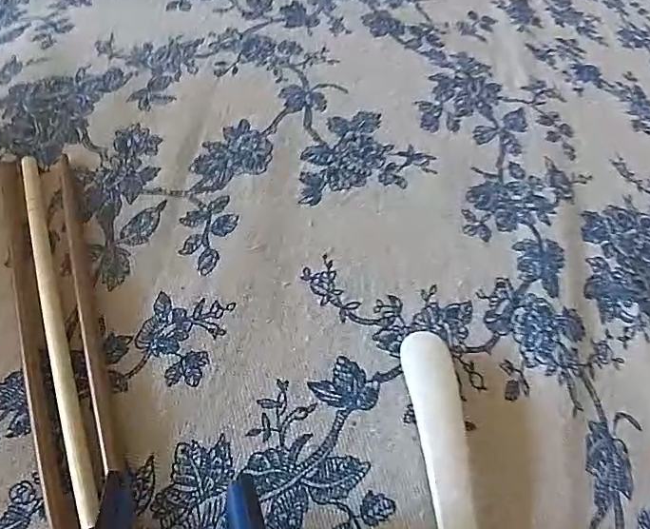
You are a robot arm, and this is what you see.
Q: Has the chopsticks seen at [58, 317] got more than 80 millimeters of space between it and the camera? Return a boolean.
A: True
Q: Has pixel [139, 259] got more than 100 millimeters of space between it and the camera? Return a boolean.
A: True
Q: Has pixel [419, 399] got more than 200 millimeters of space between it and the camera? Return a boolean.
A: False
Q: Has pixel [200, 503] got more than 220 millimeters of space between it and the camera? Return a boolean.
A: False
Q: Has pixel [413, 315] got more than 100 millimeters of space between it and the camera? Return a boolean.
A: True
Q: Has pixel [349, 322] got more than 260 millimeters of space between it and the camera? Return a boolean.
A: False
